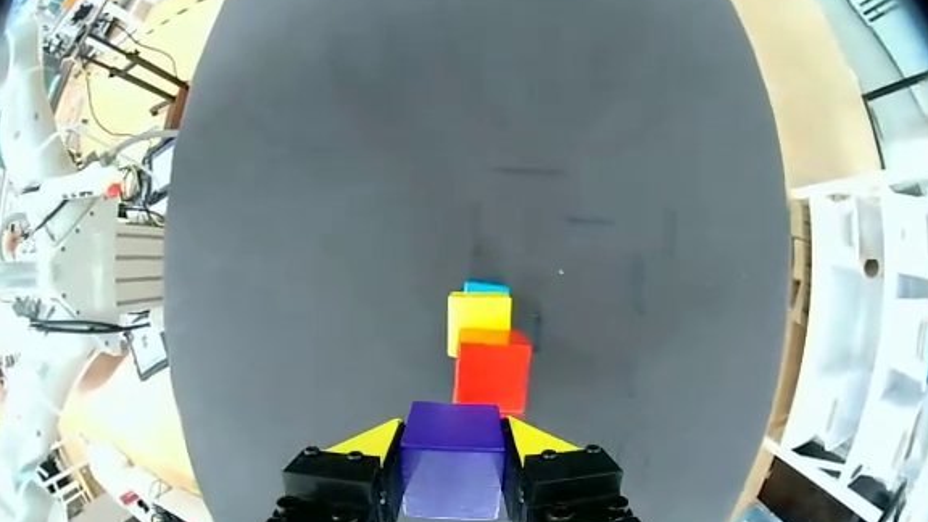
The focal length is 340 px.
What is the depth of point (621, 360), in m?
0.252
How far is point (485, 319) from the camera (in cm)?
17.0
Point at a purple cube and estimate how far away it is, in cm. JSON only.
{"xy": [451, 443], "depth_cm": 9.2}
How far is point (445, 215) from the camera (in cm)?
24.6
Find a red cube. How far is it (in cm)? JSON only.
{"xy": [492, 366], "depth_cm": 13.5}
